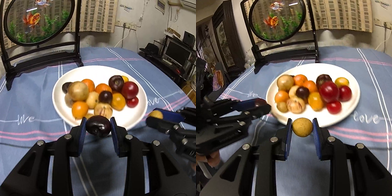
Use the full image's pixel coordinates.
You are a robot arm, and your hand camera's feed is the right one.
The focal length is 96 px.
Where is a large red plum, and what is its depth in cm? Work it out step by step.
Position in the image: (329, 91)
Opposite edges: (326, 81), (331, 101)
Size in pixels = √((331 - 326)² + (101 - 81)²) = 21 px
Physical size ≈ 4.2 cm
Depth = focal length · physical size / size in pixels = 96 · 4.2 / 21 = 19.2 cm
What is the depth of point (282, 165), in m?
0.149
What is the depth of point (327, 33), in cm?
83.6
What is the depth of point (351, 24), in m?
0.577
